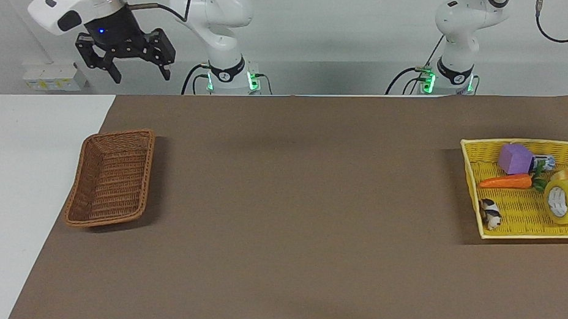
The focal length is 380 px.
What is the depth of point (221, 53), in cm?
122.4
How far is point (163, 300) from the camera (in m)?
0.85
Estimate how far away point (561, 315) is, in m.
0.84
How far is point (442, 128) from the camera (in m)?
1.17
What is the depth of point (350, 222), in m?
0.97
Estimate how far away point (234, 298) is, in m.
0.86
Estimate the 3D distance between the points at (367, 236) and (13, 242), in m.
0.87
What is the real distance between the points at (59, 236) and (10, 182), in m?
0.25
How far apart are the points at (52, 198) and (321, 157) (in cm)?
72.7
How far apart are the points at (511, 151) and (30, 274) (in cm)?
123.2
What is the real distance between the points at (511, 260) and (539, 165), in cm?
28.7
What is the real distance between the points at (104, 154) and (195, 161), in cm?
25.7
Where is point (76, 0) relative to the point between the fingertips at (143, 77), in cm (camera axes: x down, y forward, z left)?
-6.1, -19.8, -0.8
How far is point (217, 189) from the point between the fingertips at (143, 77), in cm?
39.1
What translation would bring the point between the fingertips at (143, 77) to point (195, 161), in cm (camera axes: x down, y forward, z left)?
15.7, 36.6, 3.5
